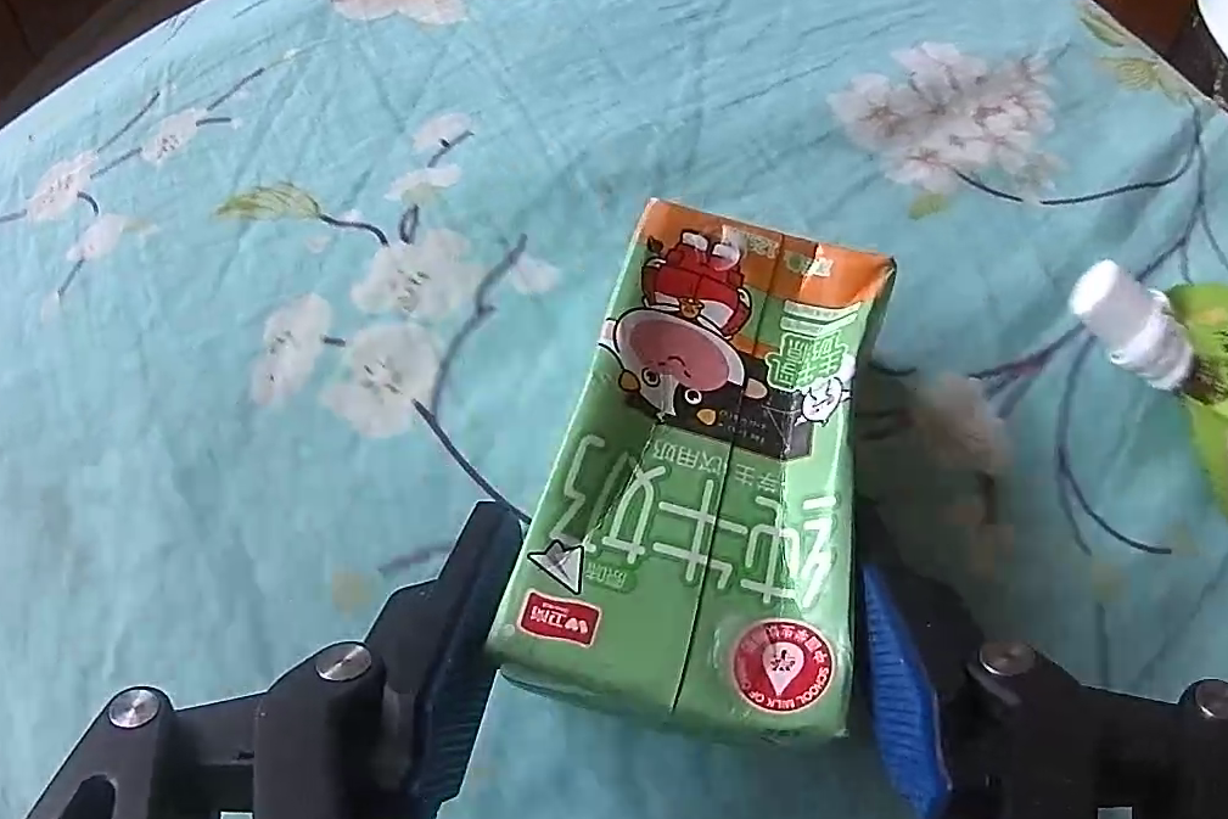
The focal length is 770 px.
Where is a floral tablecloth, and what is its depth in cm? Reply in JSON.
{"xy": [178, 346], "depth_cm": 12.4}
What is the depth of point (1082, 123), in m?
0.17
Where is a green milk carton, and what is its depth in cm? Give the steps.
Pixel: (707, 492)
Edge pixels: (565, 436), (853, 509)
Size in pixels = sqrt((853 - 565)**2 + (509 - 436)**2) = 297 px
True size ~ 3.8 cm
Depth = focal length * true size / size in pixels = 770 * 3.8 / 297 = 9.9 cm
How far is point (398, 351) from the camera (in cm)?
12.8
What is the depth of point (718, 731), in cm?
8.0
